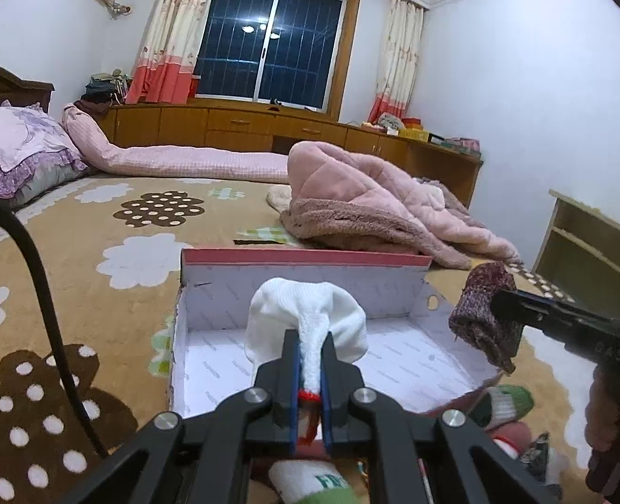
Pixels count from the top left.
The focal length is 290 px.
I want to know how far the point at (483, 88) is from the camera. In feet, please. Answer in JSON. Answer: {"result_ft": 5.5}
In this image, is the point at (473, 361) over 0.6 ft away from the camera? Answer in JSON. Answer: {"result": true}
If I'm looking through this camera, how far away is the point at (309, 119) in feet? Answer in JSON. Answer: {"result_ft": 7.2}
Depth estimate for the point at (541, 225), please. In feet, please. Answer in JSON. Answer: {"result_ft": 4.3}
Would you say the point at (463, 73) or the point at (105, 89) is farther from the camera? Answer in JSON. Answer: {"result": "point at (463, 73)"}
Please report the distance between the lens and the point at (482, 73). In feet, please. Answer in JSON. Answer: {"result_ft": 5.4}
